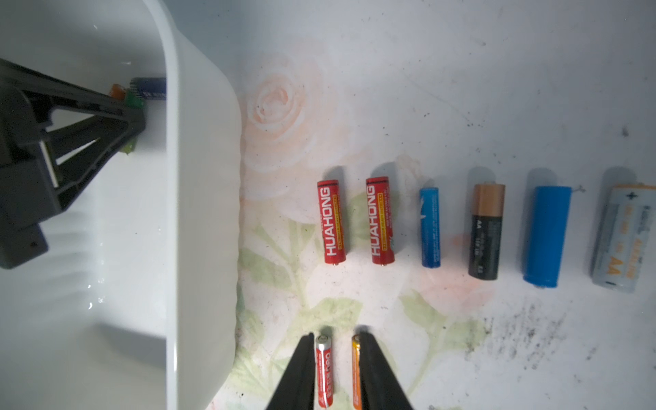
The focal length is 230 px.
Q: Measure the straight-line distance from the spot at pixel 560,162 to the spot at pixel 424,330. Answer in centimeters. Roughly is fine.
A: 12 cm
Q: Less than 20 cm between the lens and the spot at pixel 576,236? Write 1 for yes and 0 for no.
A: 1
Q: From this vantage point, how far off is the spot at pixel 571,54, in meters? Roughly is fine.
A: 0.12 m
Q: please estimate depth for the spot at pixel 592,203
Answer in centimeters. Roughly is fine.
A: 12 cm
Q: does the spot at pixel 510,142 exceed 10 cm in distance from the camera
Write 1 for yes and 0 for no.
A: 1
